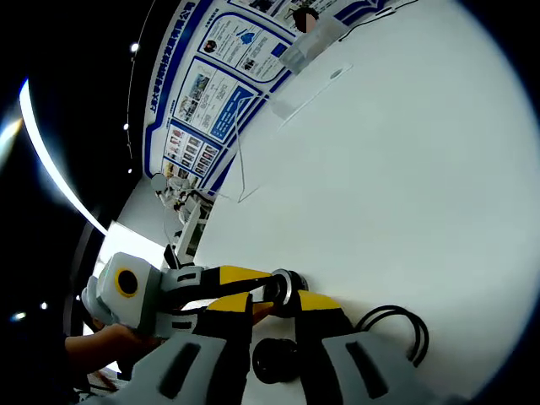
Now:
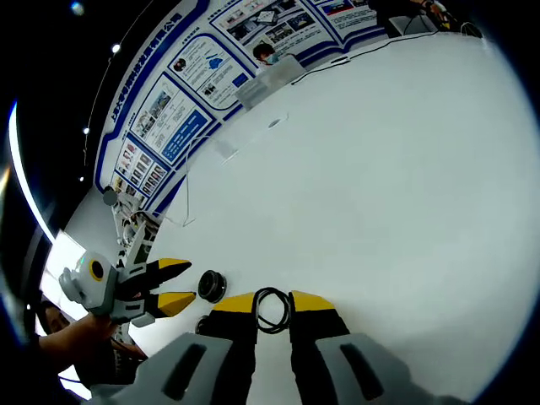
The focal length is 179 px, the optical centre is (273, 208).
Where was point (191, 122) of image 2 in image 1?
[236, 99]
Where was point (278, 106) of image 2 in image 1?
[333, 61]
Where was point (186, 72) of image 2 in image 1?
[218, 51]
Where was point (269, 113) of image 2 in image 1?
[326, 67]
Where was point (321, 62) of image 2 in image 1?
[358, 24]
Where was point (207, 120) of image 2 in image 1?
[253, 94]
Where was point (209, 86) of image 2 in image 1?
[248, 61]
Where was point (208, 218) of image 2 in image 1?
[271, 189]
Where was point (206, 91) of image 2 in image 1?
[245, 66]
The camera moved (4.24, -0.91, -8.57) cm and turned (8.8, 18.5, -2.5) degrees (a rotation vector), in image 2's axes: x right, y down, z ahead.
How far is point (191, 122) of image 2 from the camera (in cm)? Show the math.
Same point in image 1: (236, 99)
Lens distortion: too large to triangulate
Depth: about 207.9 cm
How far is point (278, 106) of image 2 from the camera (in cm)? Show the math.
Same point in image 1: (333, 61)
Lens distortion: too large to triangulate
Depth: about 58.6 cm
